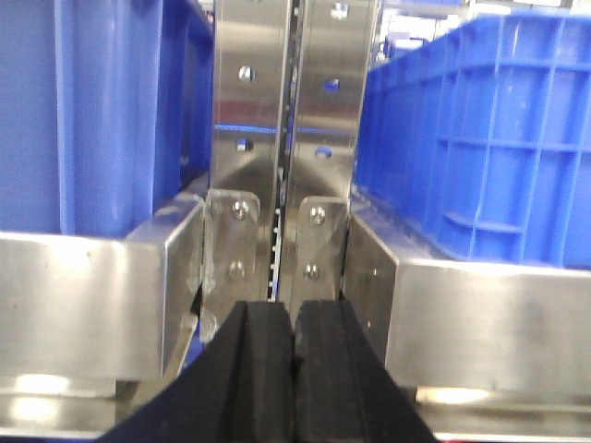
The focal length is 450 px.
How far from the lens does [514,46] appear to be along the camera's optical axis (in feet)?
0.887

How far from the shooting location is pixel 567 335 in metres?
0.248

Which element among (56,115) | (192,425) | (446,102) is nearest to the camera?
(192,425)

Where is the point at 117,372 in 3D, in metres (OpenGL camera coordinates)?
(-0.083, -0.085, -0.229)

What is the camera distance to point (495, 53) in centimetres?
27.7

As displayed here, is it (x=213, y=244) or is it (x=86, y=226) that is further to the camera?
(x=213, y=244)

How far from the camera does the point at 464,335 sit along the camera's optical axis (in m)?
0.245

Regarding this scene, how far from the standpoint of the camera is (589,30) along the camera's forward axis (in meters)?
0.261

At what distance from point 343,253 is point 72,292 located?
209 mm

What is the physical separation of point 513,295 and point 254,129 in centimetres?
19.5

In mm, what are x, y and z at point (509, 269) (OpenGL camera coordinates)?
(122, -37, -251)

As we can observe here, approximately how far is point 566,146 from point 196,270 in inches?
10.13

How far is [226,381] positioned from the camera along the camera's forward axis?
3.13 inches

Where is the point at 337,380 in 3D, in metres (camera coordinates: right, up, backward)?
(0.009, -0.031, -0.080)

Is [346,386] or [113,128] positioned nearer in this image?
[346,386]

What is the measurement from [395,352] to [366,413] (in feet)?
0.612

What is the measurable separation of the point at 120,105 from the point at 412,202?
0.242 m

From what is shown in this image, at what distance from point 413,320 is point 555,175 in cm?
13.0

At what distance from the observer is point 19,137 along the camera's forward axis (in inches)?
9.65

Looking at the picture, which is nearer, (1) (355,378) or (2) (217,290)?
(1) (355,378)

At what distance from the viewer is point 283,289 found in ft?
1.219

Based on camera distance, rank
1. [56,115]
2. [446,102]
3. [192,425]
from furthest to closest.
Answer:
1. [446,102]
2. [56,115]
3. [192,425]

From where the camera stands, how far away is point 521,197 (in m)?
0.280
